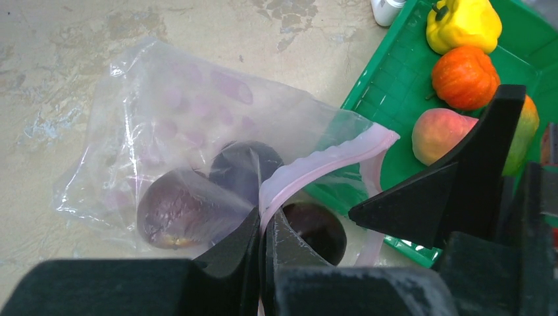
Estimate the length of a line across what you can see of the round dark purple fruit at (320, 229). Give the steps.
True size ≈ 5.5 cm
Opposite edges: (294, 203), (344, 253)
Size in pixels = √((344 − 294)² + (253 − 203)²) = 71 px
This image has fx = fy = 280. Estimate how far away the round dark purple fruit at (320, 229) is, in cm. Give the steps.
Distance from the camera = focal length × true size / size in pixels = 280 × 5.5 / 71 = 21.7 cm
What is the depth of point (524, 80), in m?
0.414
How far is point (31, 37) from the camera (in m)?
0.360
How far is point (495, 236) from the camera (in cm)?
12.0
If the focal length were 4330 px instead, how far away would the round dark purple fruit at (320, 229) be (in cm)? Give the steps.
Distance from the camera = focal length × true size / size in pixels = 4330 × 5.5 / 71 = 335.4 cm
